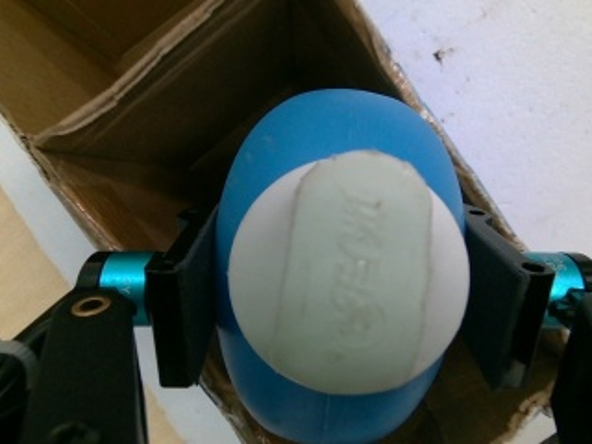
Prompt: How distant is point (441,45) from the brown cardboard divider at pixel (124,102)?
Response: I get 22.7 centimeters.

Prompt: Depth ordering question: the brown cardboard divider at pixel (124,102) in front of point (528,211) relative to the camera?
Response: Yes.

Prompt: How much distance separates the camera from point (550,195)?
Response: Point (550,195) sits about 26.9 centimeters away.

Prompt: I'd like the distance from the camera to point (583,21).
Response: It's roughly 26.3 centimeters from the lens.

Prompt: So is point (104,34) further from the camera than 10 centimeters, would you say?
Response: Yes.

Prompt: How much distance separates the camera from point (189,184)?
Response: It's 24.4 centimeters away.

